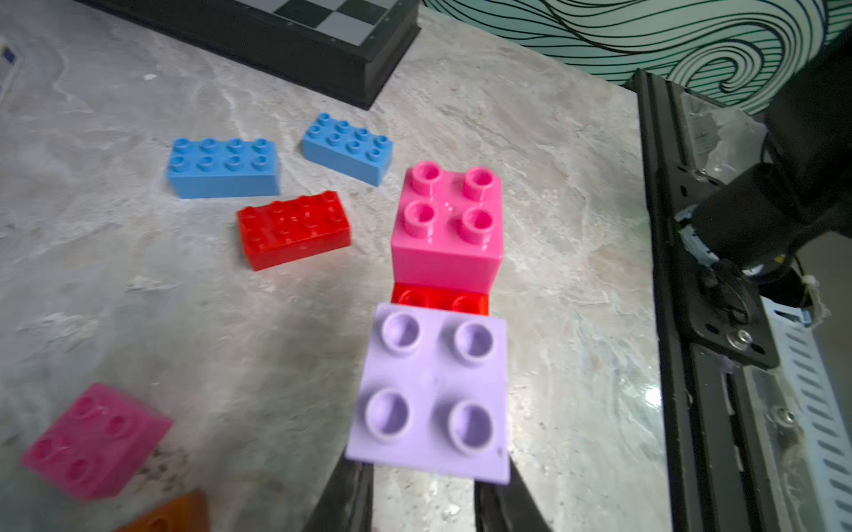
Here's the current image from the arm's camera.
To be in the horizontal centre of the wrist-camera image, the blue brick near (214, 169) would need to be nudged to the right.
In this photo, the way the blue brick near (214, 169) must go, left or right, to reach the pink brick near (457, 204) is right.
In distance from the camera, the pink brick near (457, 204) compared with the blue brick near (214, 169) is closer.
